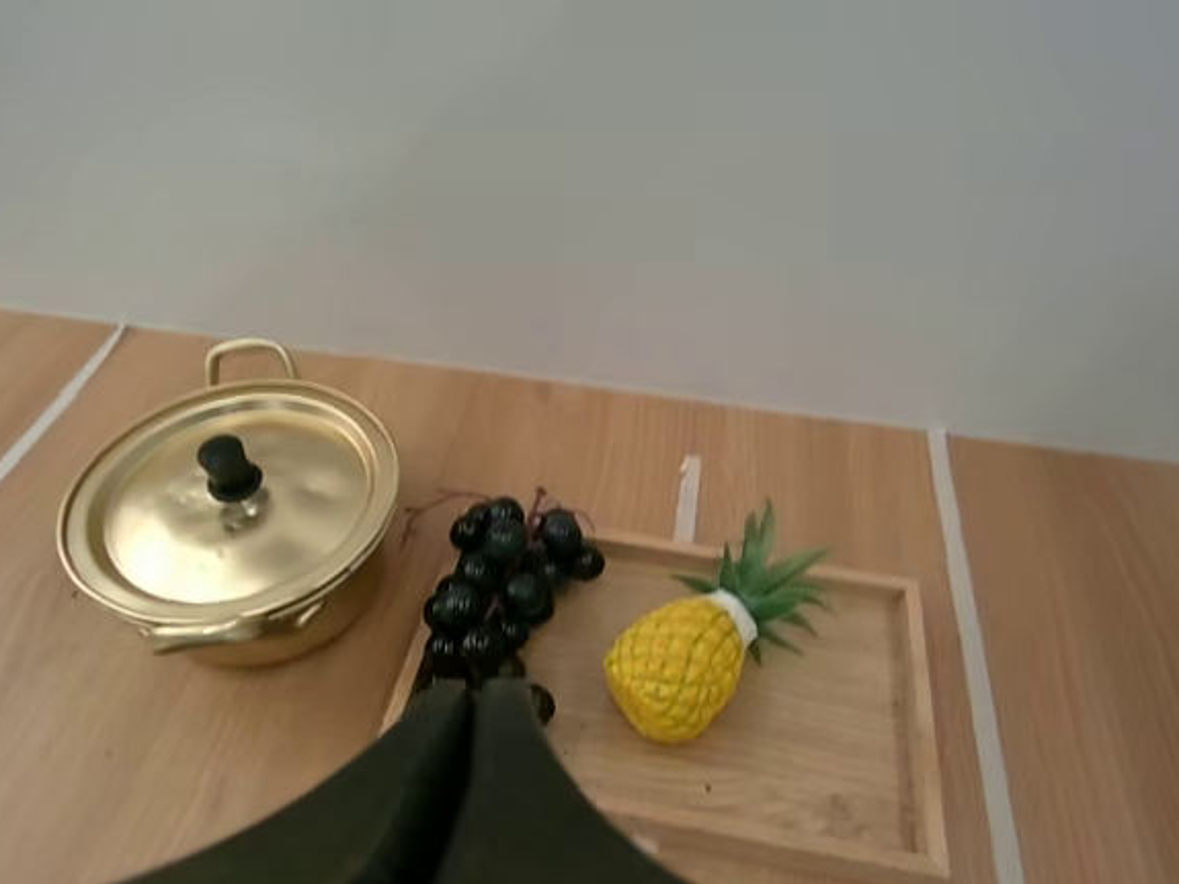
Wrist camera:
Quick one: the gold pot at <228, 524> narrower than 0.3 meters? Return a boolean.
true
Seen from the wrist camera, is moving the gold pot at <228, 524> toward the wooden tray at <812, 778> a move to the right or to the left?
right
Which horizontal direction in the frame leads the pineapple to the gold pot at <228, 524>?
left
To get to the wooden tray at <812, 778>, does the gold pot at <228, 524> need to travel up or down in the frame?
down
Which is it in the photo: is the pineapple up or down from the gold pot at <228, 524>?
down
